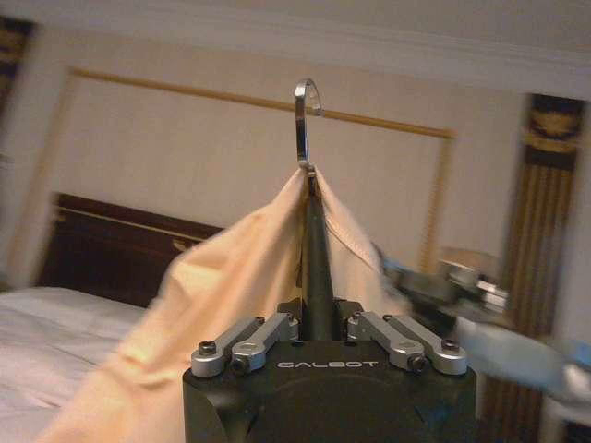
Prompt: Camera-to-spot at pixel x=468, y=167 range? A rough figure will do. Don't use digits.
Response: two hundred three centimetres

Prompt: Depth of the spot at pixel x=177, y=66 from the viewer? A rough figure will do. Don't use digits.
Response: two hundred thirty-three centimetres

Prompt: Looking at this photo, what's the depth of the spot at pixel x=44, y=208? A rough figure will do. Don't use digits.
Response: two hundred twenty-five centimetres

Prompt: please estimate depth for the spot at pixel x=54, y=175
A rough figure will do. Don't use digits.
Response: two hundred thirty-one centimetres

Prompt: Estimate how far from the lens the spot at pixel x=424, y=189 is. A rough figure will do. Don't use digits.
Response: two hundred four centimetres

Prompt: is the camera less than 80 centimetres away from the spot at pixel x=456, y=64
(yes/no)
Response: no

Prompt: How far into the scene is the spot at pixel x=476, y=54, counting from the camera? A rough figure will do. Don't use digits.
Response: two hundred nine centimetres

